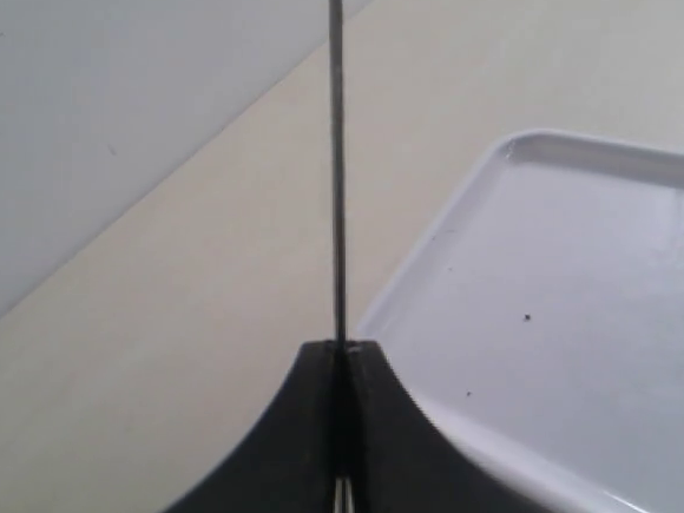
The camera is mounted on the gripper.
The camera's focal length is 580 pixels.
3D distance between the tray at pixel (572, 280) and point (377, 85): 235 millimetres
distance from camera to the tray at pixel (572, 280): 273 millimetres
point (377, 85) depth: 442 millimetres
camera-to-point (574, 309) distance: 262 millimetres
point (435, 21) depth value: 485 millimetres
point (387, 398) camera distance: 93 millimetres
